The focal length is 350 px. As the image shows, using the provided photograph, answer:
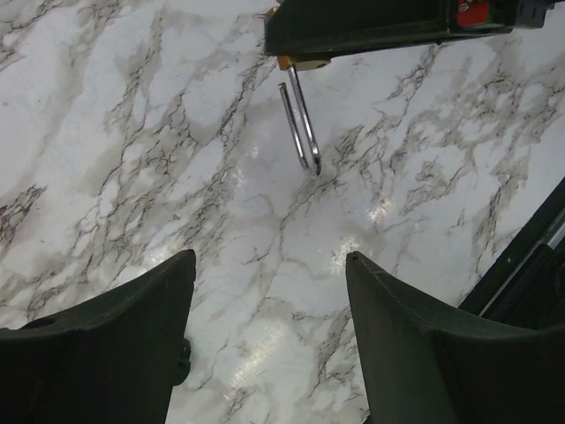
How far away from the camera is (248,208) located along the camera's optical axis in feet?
1.102

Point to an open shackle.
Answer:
(302,124)

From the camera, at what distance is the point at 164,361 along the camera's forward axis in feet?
0.367

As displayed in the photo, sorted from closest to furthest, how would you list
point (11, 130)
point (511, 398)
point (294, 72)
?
point (511, 398) → point (294, 72) → point (11, 130)

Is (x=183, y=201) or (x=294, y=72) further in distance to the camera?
(x=183, y=201)

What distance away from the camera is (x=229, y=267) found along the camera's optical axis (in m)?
0.331

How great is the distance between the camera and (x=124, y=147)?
32.1 centimetres

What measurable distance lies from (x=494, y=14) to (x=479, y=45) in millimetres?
352

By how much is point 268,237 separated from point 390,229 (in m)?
0.127

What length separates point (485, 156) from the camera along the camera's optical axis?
14.84 inches

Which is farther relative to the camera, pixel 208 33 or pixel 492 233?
pixel 492 233

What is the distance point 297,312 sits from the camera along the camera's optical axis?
0.339 meters

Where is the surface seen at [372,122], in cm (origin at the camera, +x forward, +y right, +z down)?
(35.8, 9.1, -9.7)

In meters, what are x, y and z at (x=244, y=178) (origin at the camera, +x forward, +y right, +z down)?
(0.336, -0.040, -0.036)

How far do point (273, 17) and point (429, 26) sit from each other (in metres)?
0.072

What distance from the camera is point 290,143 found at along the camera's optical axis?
344 mm

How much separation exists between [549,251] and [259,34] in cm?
39.3

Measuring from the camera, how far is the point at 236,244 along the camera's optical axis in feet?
1.092
